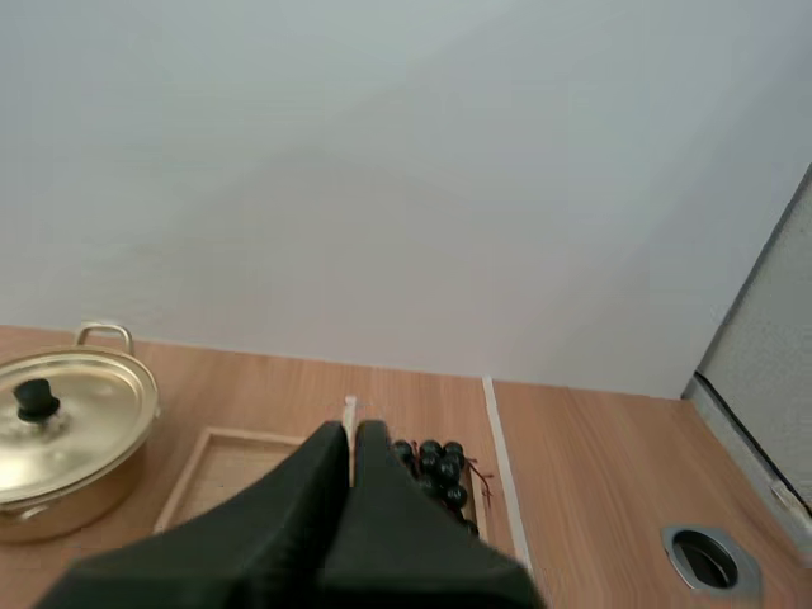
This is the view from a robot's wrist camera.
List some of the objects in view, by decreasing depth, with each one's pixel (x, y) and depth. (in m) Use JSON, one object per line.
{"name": "wooden tray", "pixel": [222, 463], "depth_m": 0.447}
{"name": "gold metal pot", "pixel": [76, 420], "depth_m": 0.385}

